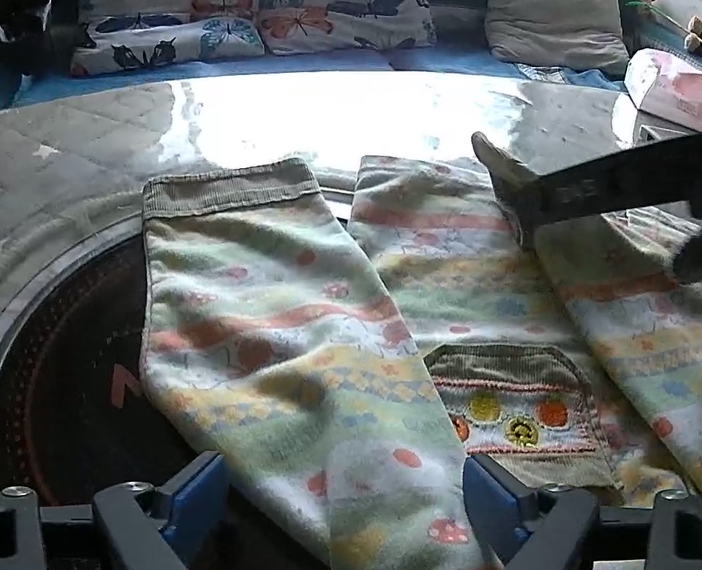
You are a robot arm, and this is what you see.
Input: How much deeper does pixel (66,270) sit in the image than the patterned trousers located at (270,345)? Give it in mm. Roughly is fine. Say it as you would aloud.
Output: forty-two millimetres
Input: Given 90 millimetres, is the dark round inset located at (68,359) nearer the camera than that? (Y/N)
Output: N
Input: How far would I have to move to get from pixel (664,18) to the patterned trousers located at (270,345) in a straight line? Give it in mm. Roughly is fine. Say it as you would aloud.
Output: two thousand three hundred seventy-three millimetres
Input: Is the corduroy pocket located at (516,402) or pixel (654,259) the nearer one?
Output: the corduroy pocket located at (516,402)
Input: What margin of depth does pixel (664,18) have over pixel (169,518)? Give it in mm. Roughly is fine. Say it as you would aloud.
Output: one thousand six hundred seventy-nine millimetres
